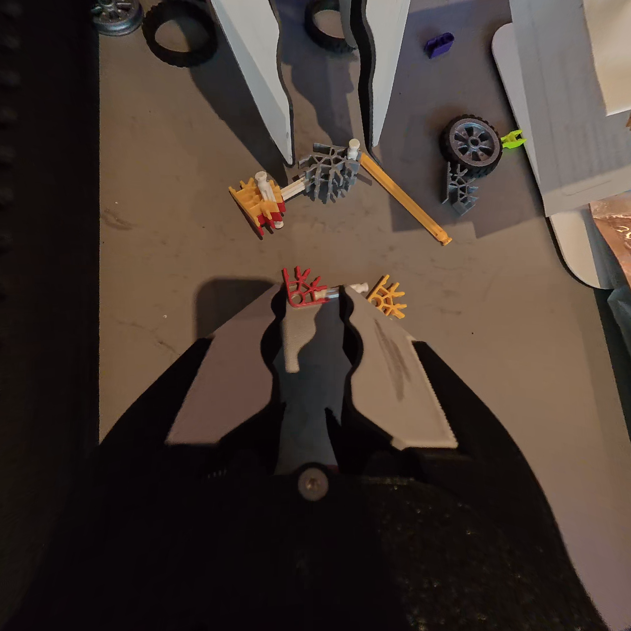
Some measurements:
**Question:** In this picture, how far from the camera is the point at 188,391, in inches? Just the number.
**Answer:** 2.9

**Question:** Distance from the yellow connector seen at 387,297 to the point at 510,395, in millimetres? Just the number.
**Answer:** 98

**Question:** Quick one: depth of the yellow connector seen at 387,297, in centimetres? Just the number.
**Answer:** 15.9

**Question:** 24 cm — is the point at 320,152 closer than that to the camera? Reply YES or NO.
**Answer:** YES

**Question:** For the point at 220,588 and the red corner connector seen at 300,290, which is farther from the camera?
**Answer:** red corner connector seen at 300,290

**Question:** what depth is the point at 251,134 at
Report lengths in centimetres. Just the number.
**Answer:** 17.2

